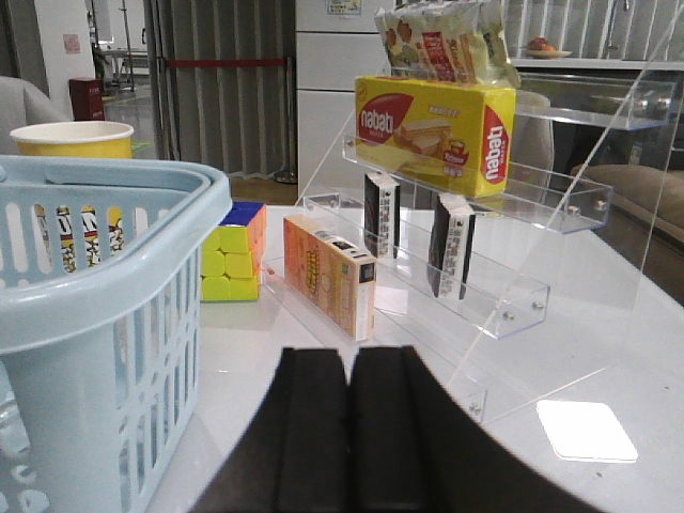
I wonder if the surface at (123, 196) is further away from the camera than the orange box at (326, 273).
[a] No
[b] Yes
a
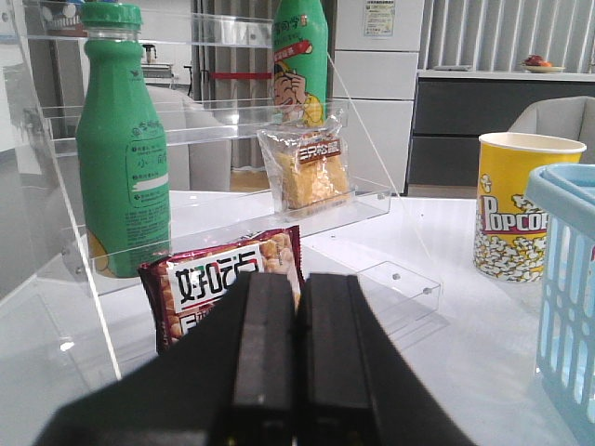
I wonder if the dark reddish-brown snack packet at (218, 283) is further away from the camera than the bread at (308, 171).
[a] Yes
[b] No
b
